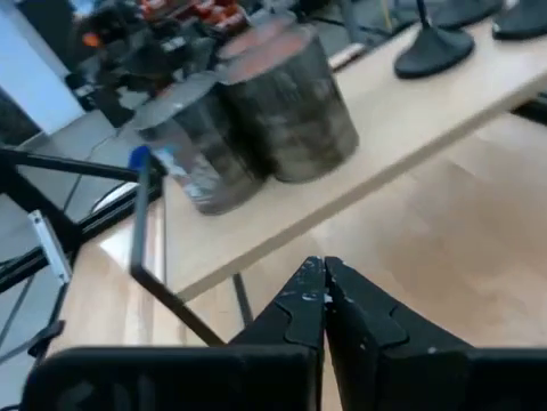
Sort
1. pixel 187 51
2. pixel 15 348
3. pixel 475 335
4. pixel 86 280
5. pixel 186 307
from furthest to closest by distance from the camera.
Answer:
pixel 15 348
pixel 86 280
pixel 187 51
pixel 475 335
pixel 186 307

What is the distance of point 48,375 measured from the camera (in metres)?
0.037

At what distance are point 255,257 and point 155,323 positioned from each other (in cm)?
28.3

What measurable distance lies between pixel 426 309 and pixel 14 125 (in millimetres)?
5862

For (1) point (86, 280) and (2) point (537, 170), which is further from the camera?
(1) point (86, 280)

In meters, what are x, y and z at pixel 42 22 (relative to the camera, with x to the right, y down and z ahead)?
(-2.576, -2.042, 4.195)

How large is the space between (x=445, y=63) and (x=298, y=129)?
14.9 centimetres

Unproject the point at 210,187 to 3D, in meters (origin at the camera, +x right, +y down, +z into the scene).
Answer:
(-0.049, -0.014, 0.288)

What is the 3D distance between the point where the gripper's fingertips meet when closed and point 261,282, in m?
0.342

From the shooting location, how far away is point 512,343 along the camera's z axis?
0.266 metres

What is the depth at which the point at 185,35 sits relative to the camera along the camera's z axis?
50.5cm

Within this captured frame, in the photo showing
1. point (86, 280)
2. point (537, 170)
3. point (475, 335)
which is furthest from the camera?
point (86, 280)

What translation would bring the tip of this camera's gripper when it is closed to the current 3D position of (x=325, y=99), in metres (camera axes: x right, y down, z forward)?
(0.021, -0.091, 0.142)

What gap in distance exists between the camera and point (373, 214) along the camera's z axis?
43.5 cm

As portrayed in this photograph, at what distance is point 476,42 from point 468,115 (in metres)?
0.116

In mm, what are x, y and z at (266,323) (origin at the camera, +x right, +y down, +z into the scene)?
(-1, 21, 66)

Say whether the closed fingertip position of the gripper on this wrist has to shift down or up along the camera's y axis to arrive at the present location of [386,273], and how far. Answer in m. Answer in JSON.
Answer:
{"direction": "down", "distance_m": 0.048}

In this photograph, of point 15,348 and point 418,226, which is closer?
point 418,226

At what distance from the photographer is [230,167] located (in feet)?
0.929

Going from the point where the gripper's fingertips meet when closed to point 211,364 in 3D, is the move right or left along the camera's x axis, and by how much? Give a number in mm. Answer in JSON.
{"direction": "left", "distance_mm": 20}

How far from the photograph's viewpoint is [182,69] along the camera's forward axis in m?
0.520

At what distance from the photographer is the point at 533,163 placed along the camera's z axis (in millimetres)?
378

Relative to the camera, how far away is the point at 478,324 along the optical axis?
0.287m

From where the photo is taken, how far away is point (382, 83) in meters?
0.342

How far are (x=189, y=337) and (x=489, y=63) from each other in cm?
40.1

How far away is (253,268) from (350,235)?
128 millimetres
